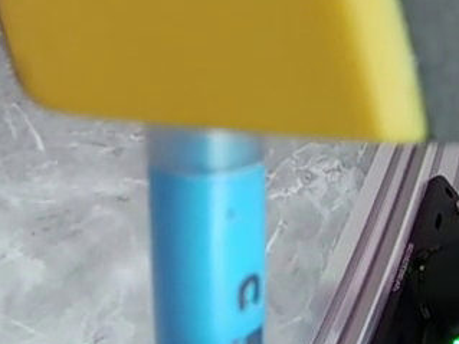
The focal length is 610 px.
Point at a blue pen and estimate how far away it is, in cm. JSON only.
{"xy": [207, 295], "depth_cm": 7.4}
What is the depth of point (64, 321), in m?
0.246
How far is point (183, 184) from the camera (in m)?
0.073
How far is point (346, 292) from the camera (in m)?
0.352
